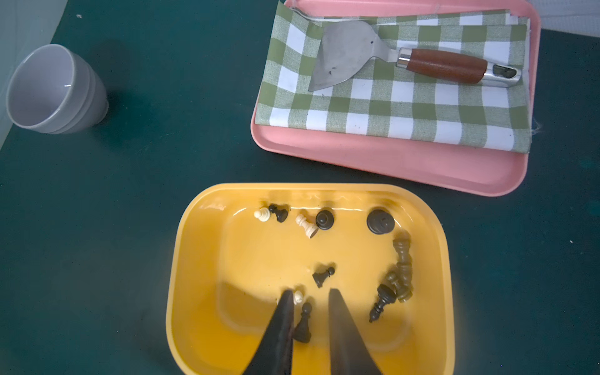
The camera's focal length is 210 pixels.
How far left or right of the fingertips is the toppled white pawn at pixel (311, 228)? 7 mm to the right
how far up or down should you move the gripper, in its own frame, to line up on the dark pawn at pixel (301, 331)? 138 mm down
How far forward of the tool tip is the dark pawn at pixel (301, 331), along the tool axis? ~70 mm
Teleop check — nudging the hand 300 mm forward, would it still be short of the toppled white pawn at pixel (311, 228)? (yes/no) no
State the distance between the gripper fingertips and the pink tray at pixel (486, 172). ~238 mm
